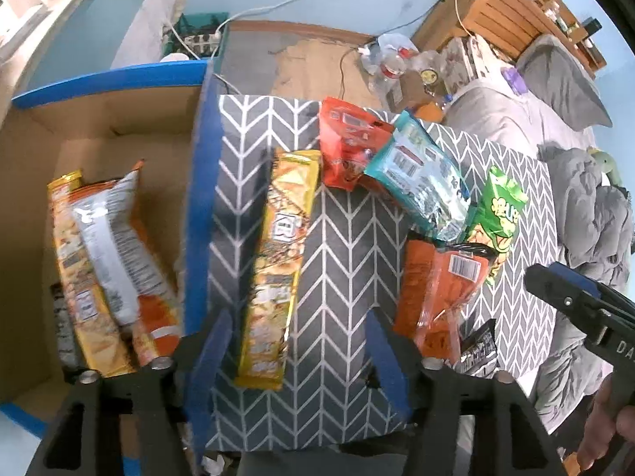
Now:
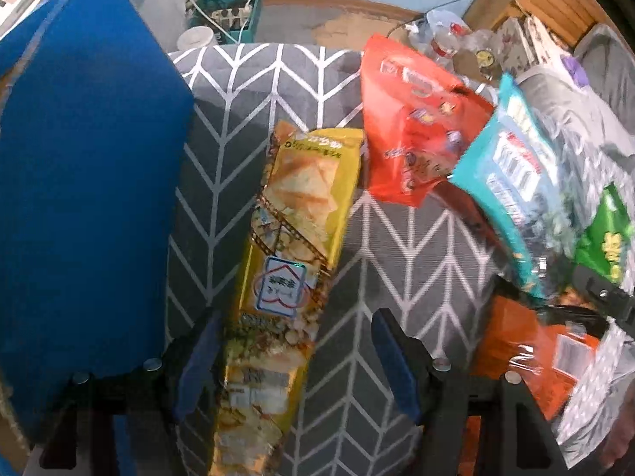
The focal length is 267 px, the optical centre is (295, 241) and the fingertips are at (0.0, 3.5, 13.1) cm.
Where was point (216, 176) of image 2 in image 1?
[238, 177]
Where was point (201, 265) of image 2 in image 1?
[232, 227]
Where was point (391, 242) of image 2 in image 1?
[338, 210]
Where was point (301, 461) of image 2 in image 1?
[299, 362]
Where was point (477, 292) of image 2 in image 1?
[395, 240]
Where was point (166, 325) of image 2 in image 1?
[209, 272]
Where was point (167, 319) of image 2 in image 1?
[210, 267]
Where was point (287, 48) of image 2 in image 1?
[275, 100]
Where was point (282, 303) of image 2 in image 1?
[285, 236]
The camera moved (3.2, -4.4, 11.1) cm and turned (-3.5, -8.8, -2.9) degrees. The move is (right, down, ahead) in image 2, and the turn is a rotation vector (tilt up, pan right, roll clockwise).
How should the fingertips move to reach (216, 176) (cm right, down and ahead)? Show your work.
In image 1: (238, 177)
Lens distortion: small
Without the rotation = (238, 177) rotated by (3.5, 8.8, 2.9) degrees = (283, 159)
Parallax in x = 283 - 216 = 67 px
Pixels from centre = 283 - 295 = -12 px
Depth = (focal length * move right - pixels from centre * move ahead) / parallax = (267 * 3.2 - (-12) * 11.1) / 67 = (854.4 - (-133.2)) / 67 = 987.6 / 67 = 14.7 cm
Right of the camera ≈ -4.6 cm
Down from the camera ≈ -3.7 cm
From the fingertips = (right, down, depth) - fingertips = (-4.6, -3.7, 14.7) - (0.0, 3.5, 13.1) = (-4.6, -7.2, 1.6) cm
Between the fingers? no
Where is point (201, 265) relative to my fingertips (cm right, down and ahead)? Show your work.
In image 1: (232, 227)
Lens distortion: small
Without the rotation = (232, 227) rotated by (3.5, 8.8, 2.9) degrees = (275, 209)
Parallax in x = 275 - 201 = 74 px
Pixels from centre = 275 - 295 = -20 px
Depth = (focal length * move right - pixels from centre * move ahead) / parallax = (267 * 3.2 - (-20) * 11.1) / 74 = (854.4 - (-222)) / 74 = 1076.4 / 74 = 14.5 cm
Right of the camera ≈ -5.4 cm
Down from the camera ≈ 1.4 cm
From the fingertips = (right, down, depth) - fingertips = (-5.4, 1.4, 14.5) - (0.0, 3.5, 13.1) = (-5.4, -2.1, 1.4) cm
Between the fingers? no
